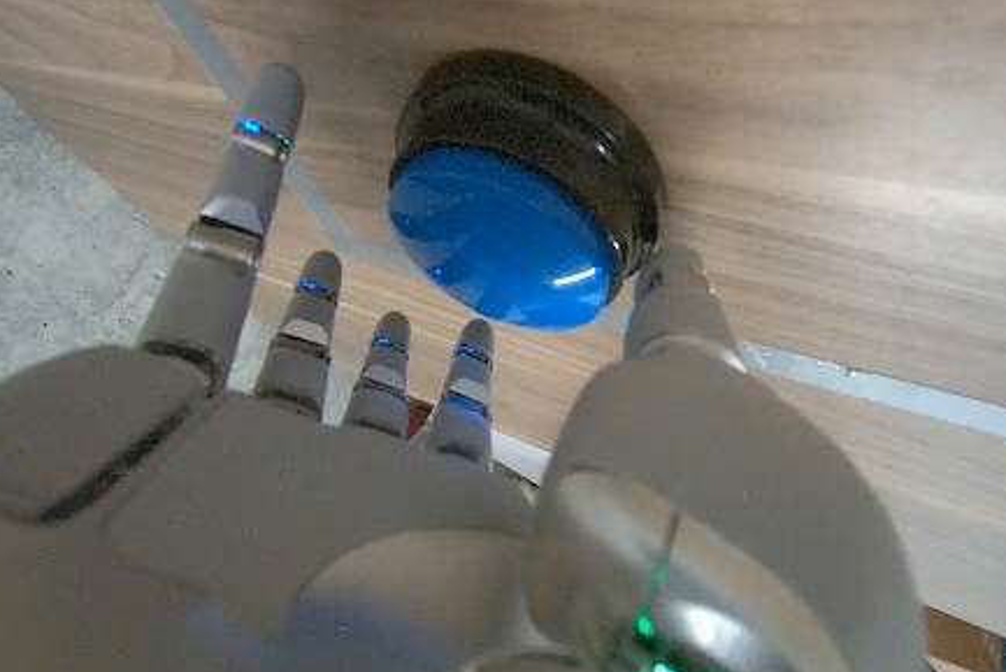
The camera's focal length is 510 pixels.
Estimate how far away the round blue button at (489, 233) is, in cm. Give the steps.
Actual span ≈ 6.6 cm
Endpoints: (393, 185), (607, 292)
Span in the image = √((607 − 393)² + (292 − 185)²) = 239 px
Distance = focal length × actual span / span in the image = 510 × 6.6 / 239 = 14.1 cm
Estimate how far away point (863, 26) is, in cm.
9.7
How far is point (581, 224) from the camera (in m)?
0.129
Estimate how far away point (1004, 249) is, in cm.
12.0
